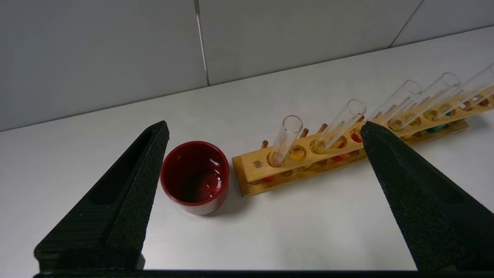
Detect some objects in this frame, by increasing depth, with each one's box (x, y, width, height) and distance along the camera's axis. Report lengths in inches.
clear glass test tube: [310, 99, 56, 55], 9.3 in
clear glass test tube: [369, 80, 54, 45], 9.5 in
clear glass test tube: [388, 73, 73, 58], 10.0 in
wooden test tube rack: [232, 105, 262, 92], 11.8 in
clear glass test tube: [429, 63, 65, 58], 12.4 in
red cup: [161, 141, 68, 74], 14.5 in

